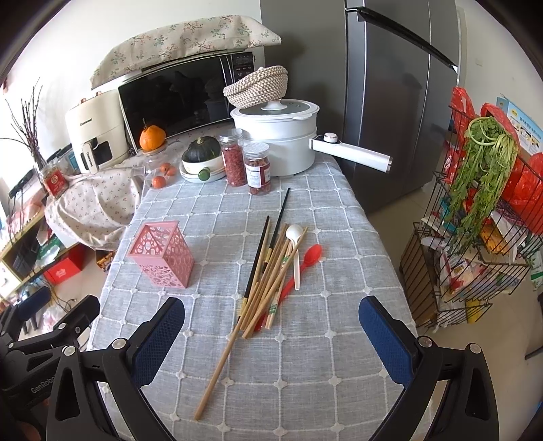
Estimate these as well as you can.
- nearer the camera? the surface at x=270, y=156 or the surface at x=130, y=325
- The closer one is the surface at x=130, y=325.
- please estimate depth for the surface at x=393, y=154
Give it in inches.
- That's 25.7 inches.
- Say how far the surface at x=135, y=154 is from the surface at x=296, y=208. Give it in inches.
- I get 24.9 inches.
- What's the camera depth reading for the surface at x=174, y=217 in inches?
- The depth is 18.5 inches.
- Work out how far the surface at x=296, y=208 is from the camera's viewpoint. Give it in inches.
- Depth: 18.3 inches.
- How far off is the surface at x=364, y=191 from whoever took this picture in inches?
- The depth is 28.1 inches.
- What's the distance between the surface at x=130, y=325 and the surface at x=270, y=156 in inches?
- Close to 18.7 inches.
